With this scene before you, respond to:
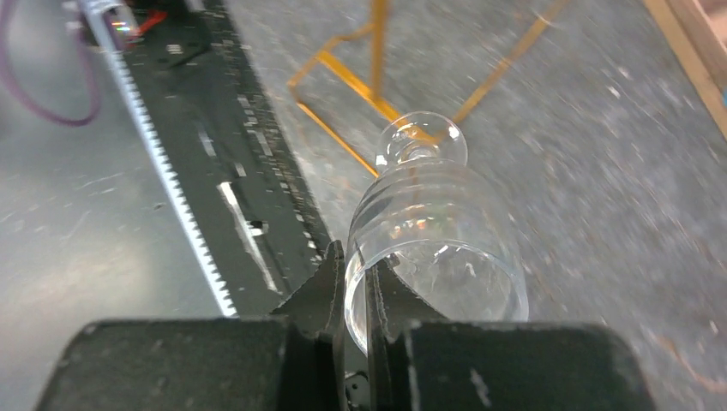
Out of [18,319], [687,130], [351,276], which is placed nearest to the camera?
[351,276]

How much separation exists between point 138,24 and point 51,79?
0.428ft

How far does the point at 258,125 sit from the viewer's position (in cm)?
43.1

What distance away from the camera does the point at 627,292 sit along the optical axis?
1.281 feet

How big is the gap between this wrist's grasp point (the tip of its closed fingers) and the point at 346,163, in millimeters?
280

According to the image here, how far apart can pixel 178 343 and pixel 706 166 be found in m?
0.53

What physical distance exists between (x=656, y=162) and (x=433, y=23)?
28.7 centimetres

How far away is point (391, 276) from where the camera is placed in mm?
104

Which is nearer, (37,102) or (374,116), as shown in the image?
(374,116)

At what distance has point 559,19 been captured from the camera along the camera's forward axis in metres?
0.41

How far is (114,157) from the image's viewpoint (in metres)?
0.44

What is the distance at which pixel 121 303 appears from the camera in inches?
16.82

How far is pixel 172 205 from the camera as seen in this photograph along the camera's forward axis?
0.43 meters

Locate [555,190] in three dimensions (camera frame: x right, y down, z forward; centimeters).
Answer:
(21.1, -1.8, 40.2)

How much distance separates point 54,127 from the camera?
1.469 ft

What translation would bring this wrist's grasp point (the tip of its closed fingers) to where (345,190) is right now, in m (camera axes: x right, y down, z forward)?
(-0.017, -0.036, 0.270)

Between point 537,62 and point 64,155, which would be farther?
point 64,155

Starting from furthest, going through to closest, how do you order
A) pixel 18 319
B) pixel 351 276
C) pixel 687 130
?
pixel 18 319 → pixel 687 130 → pixel 351 276

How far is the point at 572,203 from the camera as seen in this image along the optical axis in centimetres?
40.0

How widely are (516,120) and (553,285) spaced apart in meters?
0.18

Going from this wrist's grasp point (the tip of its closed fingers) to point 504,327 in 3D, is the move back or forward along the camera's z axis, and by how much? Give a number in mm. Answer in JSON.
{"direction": "back", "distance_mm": 116}

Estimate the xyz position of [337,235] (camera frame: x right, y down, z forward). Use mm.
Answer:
(-27, 32, 417)

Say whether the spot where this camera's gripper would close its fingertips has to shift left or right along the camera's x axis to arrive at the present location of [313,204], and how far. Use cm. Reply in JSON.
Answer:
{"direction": "left", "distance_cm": 5.4}

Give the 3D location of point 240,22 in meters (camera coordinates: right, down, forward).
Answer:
(-0.145, -0.221, 0.441)

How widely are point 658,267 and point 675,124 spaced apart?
0.16m

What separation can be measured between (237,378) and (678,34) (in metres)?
0.53
